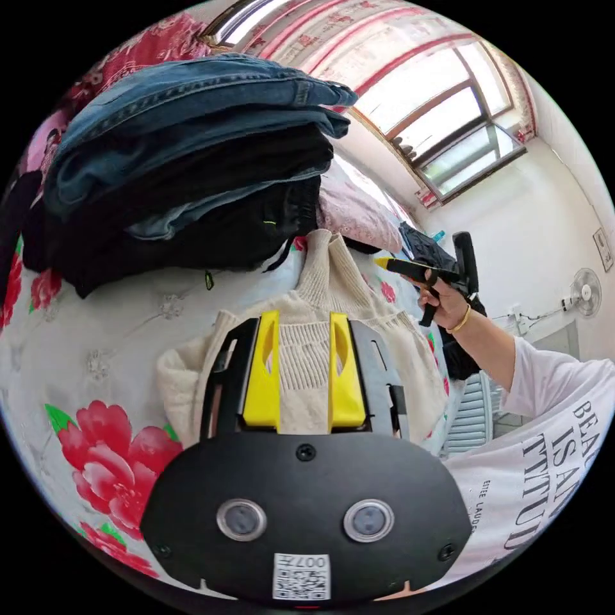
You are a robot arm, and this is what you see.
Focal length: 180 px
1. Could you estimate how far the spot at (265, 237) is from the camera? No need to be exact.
211 mm
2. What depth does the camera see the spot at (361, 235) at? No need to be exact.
407 mm
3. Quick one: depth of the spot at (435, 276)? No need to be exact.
230 mm
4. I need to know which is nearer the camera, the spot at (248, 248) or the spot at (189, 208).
the spot at (189, 208)
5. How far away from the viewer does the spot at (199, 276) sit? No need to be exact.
218 mm
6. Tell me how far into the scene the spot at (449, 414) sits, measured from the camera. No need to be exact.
504 mm
